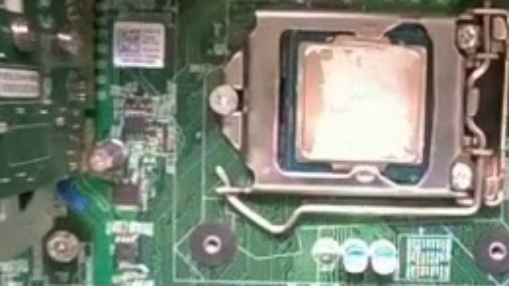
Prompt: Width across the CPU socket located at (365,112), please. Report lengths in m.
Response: about 0.051 meters

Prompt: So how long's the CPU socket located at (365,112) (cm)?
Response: about 7.3 centimeters

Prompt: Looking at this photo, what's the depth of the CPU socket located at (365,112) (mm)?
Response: about 197 millimeters

